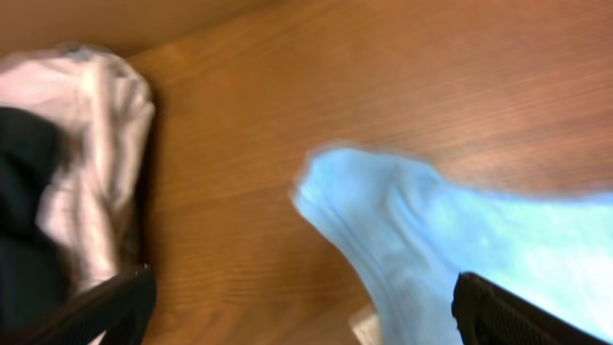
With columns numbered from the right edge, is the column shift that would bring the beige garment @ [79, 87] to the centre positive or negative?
Negative
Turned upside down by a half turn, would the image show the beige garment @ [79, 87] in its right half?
Yes
